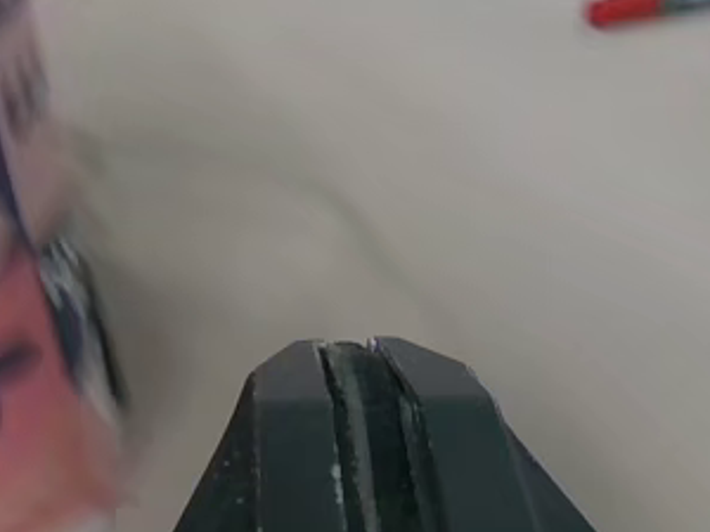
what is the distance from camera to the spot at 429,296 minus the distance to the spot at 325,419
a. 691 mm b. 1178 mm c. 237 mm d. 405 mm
c. 237 mm
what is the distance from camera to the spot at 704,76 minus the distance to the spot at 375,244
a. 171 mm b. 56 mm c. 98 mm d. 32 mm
c. 98 mm
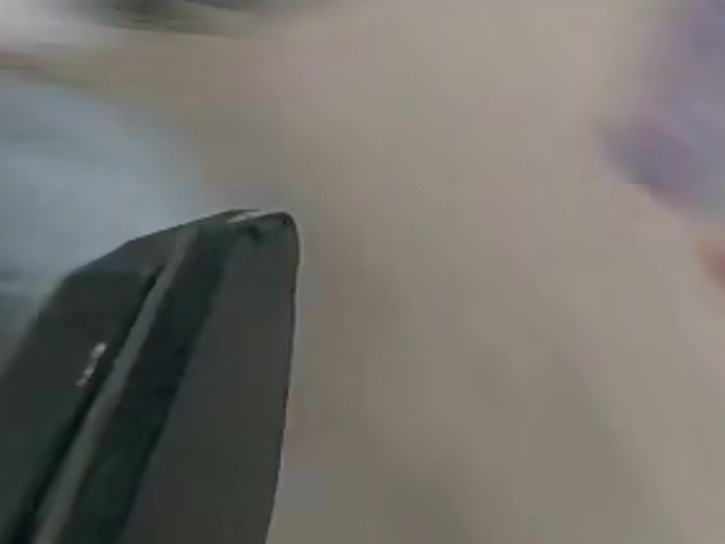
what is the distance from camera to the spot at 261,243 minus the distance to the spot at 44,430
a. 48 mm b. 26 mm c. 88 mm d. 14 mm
b. 26 mm
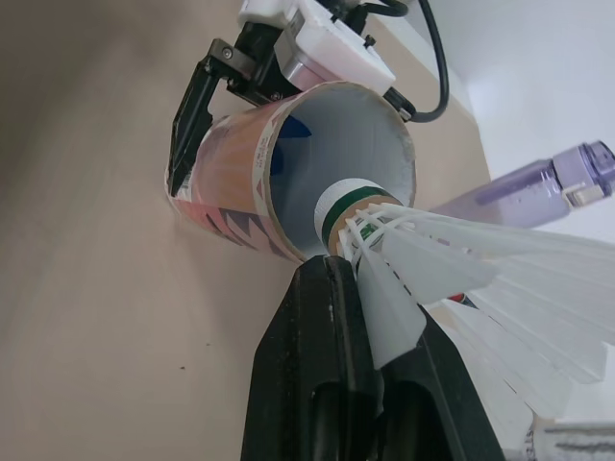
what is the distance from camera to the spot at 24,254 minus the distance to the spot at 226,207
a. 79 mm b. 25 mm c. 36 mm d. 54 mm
b. 25 mm
